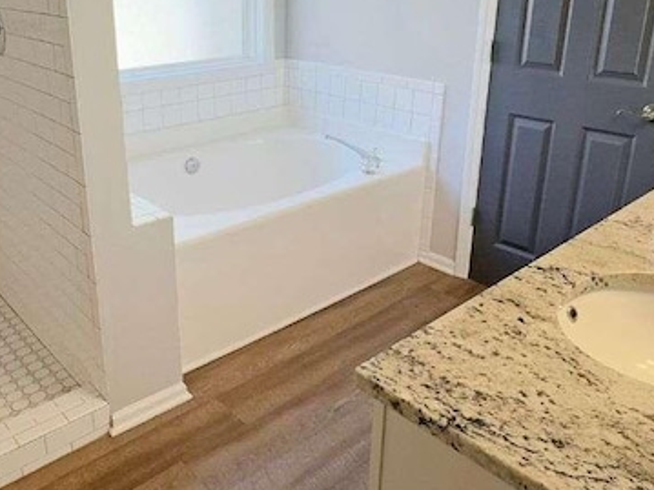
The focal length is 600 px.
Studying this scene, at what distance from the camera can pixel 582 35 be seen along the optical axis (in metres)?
2.22

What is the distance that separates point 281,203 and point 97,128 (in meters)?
0.94

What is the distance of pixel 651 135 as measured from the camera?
84.8 inches

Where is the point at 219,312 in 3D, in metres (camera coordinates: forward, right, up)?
(2.31, -0.40, -0.24)

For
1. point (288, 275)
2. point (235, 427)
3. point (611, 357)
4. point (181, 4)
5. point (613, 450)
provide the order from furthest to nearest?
1. point (181, 4)
2. point (288, 275)
3. point (235, 427)
4. point (611, 357)
5. point (613, 450)

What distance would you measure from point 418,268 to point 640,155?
47.0 inches

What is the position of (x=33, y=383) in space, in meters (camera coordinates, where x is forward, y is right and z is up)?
(2.10, -0.98, -0.45)

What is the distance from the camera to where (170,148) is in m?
3.06

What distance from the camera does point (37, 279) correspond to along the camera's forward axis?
2.21 meters

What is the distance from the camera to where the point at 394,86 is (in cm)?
291

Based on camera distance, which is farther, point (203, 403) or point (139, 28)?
point (139, 28)

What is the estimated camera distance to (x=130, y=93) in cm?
285

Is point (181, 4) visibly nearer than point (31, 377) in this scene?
No

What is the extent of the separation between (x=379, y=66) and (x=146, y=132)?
3.97 feet

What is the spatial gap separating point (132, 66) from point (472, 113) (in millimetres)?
1679

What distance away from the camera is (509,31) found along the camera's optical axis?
95.1 inches

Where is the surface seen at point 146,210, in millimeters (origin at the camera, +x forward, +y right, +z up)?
(1901, -567, 114)

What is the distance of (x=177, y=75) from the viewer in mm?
3020

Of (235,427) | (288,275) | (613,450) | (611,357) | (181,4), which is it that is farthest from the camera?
(181,4)

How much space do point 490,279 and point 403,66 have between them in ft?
3.61

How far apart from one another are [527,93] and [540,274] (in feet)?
5.15

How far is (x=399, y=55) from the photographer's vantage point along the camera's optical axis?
284 cm

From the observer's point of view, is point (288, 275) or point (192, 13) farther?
point (192, 13)
